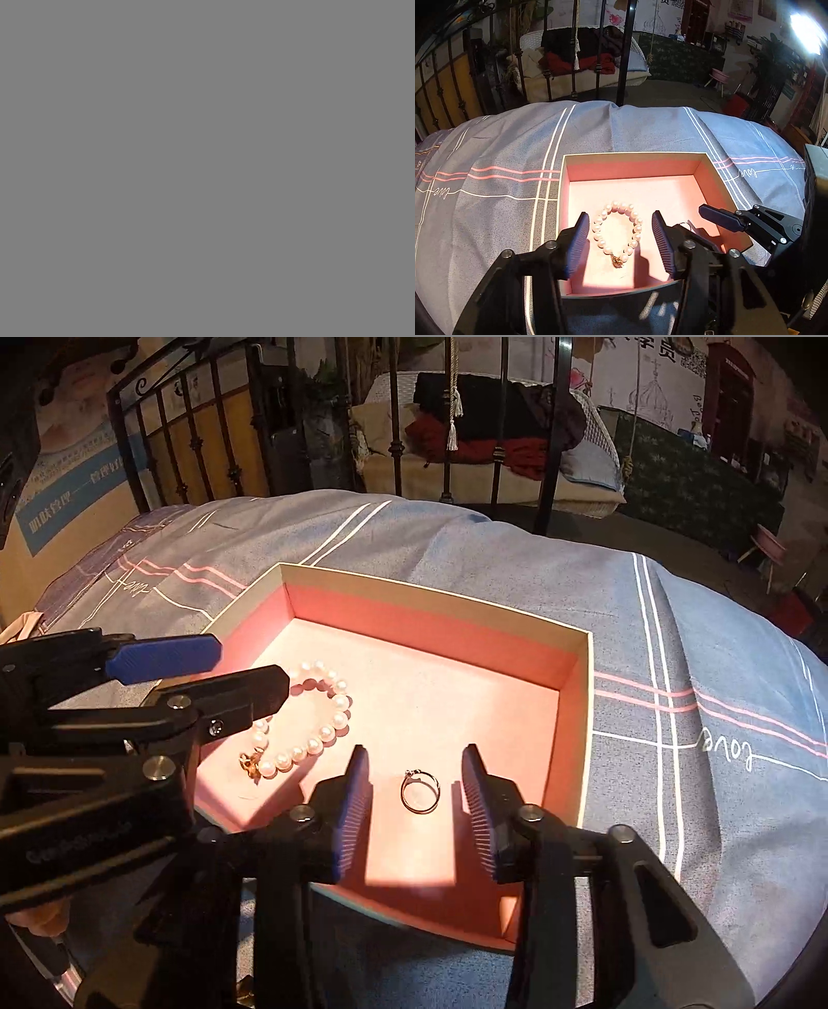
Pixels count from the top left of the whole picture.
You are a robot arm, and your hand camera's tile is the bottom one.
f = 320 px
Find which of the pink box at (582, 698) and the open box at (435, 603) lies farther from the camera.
the open box
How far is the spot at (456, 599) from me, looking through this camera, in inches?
6.5 in
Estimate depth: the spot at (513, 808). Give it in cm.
8.0 cm
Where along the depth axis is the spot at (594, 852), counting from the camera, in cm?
6.3 cm
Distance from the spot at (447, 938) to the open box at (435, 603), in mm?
154 mm
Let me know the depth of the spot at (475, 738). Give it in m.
0.163 m
